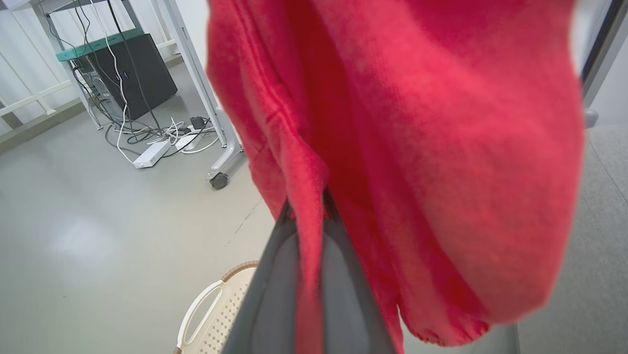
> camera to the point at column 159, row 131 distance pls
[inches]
Its depth is about 55 in.
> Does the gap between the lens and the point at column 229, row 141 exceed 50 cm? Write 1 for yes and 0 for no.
1
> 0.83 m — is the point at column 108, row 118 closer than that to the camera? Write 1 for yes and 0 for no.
0
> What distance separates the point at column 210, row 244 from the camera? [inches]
28 in from the camera.
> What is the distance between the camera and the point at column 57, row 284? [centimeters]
69 cm.
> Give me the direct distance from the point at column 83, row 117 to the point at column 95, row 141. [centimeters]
approx 80 cm
